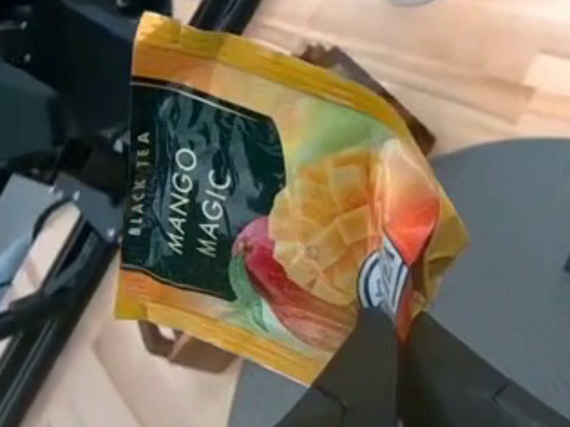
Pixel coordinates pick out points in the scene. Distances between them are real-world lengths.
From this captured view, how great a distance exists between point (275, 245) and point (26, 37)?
129 mm

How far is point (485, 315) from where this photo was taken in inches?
12.80

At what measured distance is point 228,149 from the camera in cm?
11.2

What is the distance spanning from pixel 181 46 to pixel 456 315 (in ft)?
0.895

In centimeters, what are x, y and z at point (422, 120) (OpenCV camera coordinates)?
(9.8, -6.6, 41.2)

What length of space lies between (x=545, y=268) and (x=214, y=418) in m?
0.267

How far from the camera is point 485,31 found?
40.2cm

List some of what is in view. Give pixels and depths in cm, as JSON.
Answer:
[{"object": "yellow-orange mango tea sachet", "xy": [277, 216], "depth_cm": 11.0}]

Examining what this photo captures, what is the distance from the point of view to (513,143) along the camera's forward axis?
0.354 m

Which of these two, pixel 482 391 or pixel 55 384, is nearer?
pixel 482 391

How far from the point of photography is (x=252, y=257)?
113 millimetres

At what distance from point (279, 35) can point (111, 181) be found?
0.219m

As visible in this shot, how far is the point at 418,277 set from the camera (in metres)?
0.101

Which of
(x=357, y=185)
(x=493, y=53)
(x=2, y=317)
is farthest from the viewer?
(x=2, y=317)

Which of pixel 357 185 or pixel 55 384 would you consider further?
pixel 55 384

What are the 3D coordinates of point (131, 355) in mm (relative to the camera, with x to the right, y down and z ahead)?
(-138, 130, 542)

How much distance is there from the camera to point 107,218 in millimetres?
606

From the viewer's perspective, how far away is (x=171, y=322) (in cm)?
12.4
